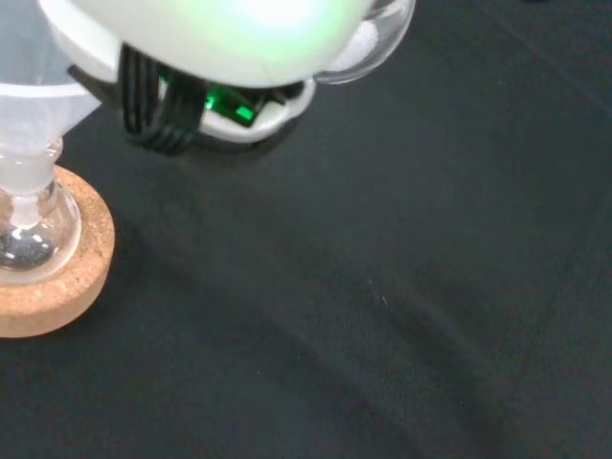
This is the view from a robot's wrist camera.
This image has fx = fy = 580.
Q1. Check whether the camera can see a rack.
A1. No

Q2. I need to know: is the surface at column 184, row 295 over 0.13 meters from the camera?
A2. Yes

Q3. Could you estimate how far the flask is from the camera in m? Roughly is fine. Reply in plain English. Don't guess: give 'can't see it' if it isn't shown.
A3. The camera is separated from the flask by 0.24 meters.

